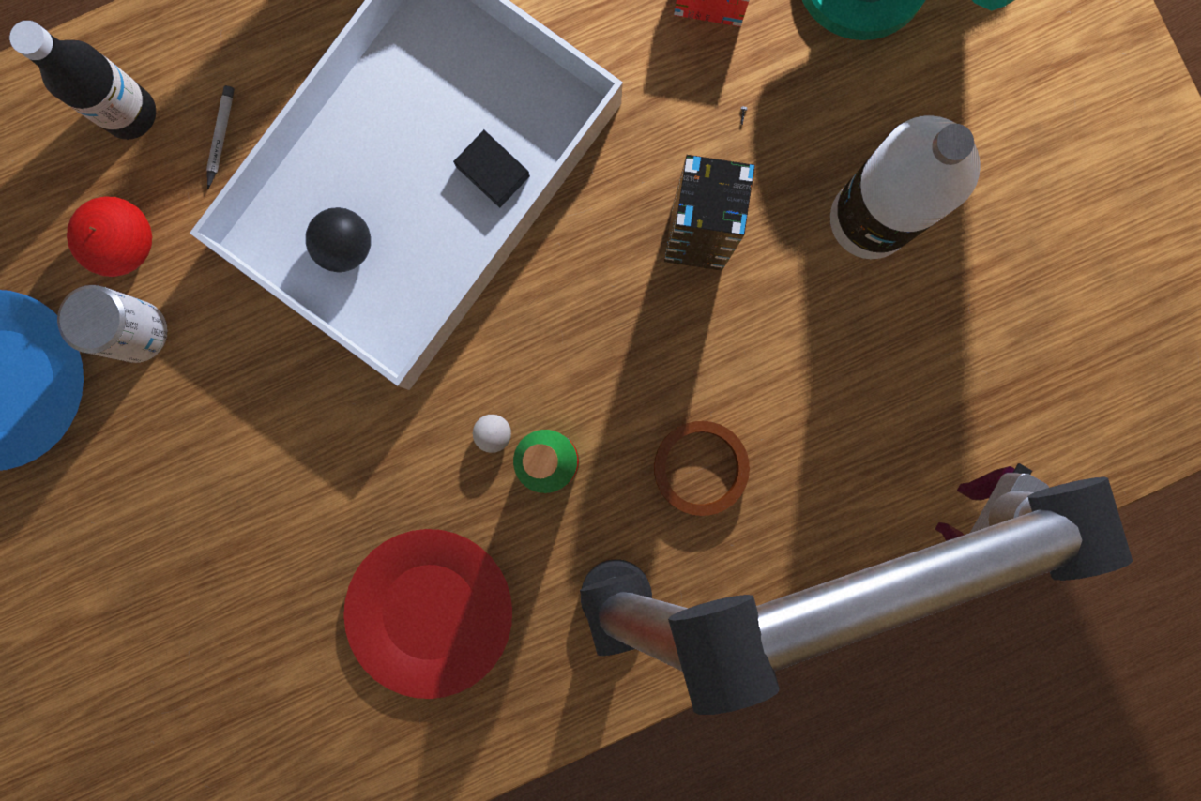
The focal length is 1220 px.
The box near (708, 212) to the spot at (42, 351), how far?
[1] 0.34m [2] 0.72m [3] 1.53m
2
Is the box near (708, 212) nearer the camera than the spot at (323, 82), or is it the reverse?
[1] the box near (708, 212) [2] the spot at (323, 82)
1
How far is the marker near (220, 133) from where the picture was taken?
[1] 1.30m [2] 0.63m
1
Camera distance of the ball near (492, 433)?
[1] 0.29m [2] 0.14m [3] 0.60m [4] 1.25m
4
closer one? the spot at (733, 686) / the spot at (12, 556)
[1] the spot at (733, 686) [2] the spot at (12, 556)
1
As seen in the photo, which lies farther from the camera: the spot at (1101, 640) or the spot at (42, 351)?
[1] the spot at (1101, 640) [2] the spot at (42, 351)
1
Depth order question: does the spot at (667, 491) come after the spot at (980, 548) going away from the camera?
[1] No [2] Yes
2
